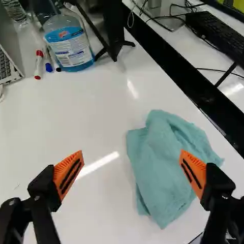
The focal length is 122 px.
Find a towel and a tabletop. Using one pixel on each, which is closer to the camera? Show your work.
Towel: pixel (167, 168), depth ≈ 22.9 cm
Tabletop: pixel (80, 111), depth ≈ 32.9 cm
Comparison: 22.9 < 32.9
Answer: towel
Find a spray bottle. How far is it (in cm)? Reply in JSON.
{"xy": [69, 43], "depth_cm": 30.7}
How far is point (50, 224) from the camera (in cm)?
8.6
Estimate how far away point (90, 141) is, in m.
0.30
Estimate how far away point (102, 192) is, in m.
0.25
